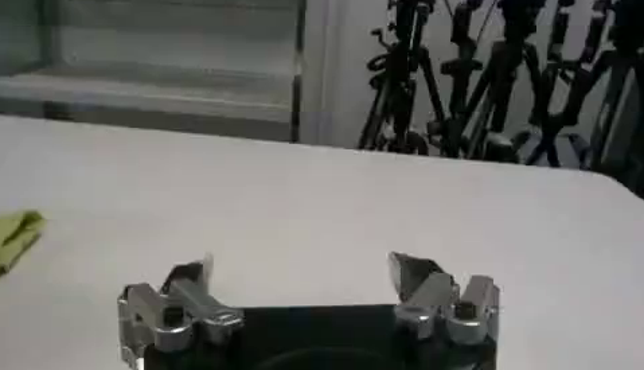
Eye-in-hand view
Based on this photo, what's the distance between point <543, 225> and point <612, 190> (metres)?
Roughly 0.173 m in a straight line.
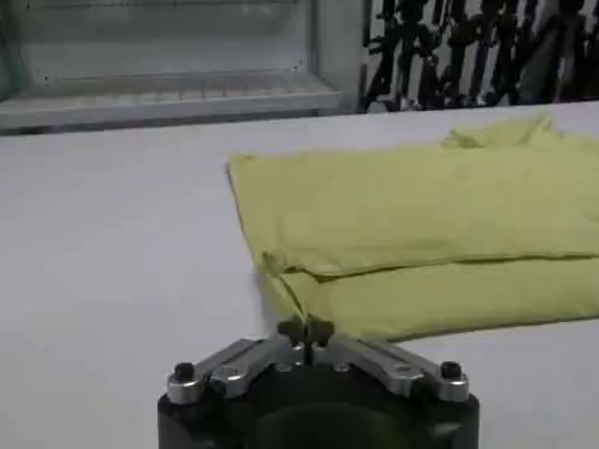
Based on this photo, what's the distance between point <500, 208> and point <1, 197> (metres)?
Roughly 0.461 m in a straight line.
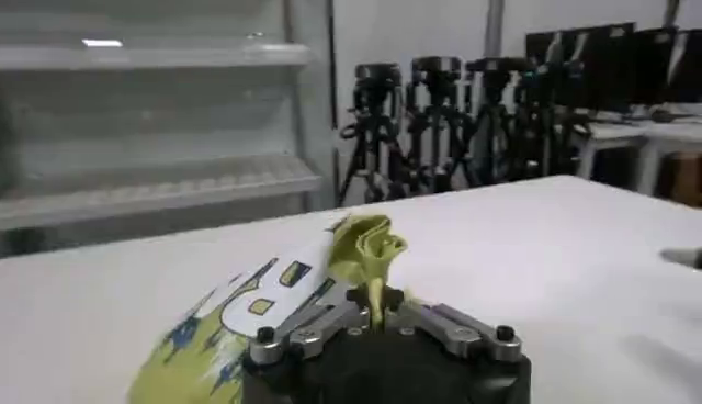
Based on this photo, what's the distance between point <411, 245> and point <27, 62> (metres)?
Roughly 0.903 m in a straight line.
